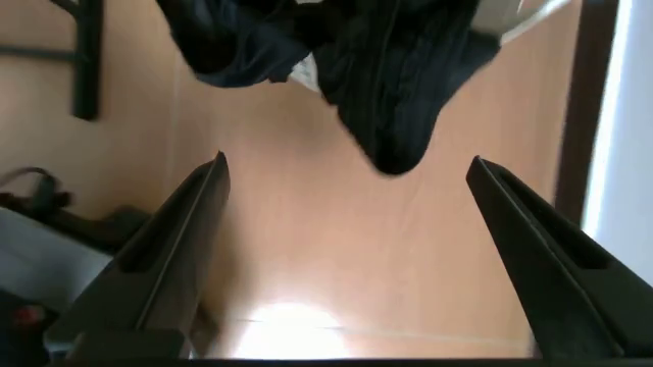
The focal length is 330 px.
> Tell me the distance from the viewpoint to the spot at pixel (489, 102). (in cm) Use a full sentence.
In camera coordinates, the spot at pixel (489, 102) has a depth of 69.4 centimetres.
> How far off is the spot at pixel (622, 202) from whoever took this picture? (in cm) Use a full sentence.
The spot at pixel (622, 202) is at a depth of 56.9 centimetres.
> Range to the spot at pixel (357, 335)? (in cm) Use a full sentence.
The picture puts the spot at pixel (357, 335) at a depth of 71.9 centimetres.
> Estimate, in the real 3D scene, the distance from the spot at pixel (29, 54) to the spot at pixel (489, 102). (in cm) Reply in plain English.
Straight-line distance, the spot at pixel (29, 54) to the spot at pixel (489, 102): 95.7 centimetres.
